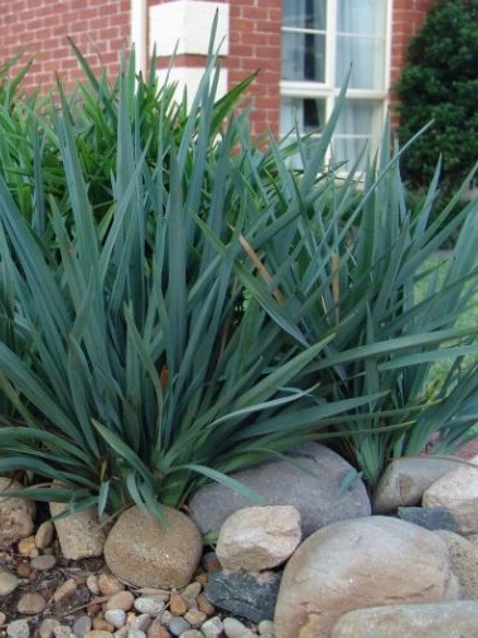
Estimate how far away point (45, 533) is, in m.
2.666
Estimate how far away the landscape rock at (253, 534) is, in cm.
232.2
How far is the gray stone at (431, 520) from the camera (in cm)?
253.9
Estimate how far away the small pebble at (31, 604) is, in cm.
246.9
